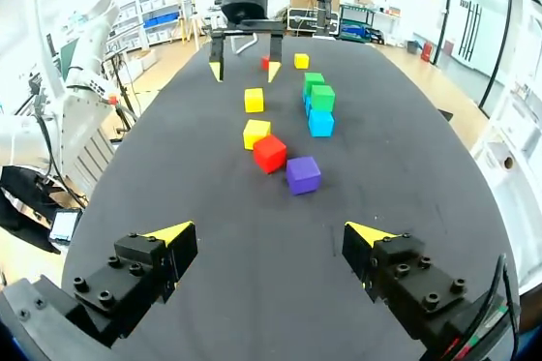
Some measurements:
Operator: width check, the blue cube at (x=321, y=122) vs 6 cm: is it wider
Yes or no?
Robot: no
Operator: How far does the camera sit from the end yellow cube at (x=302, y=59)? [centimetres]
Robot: around 47.0 cm
